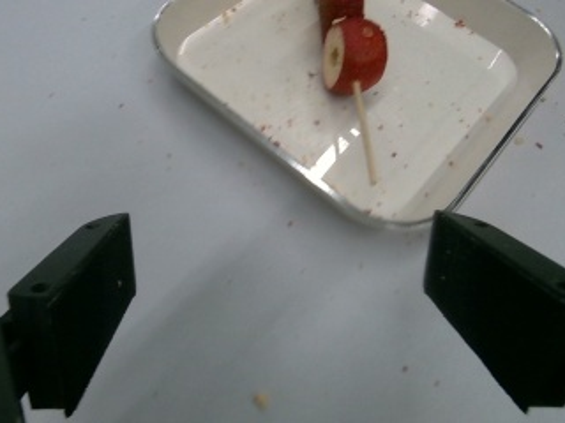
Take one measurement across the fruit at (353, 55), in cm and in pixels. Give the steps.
Physical size ≈ 2.7 cm
Endpoints: (323, 55), (387, 55)
Size in the image = 387 - 323 = 64 px
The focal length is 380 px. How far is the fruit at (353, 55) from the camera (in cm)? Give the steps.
Depth = focal length · physical size / size in the image = 380 · 2.7 / 64 = 16.0 cm
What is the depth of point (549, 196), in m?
0.165
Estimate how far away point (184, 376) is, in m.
0.127
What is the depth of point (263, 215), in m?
0.153
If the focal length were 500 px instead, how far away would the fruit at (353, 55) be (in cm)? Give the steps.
Depth = focal length · physical size / size in the image = 500 · 2.7 / 64 = 21.1 cm
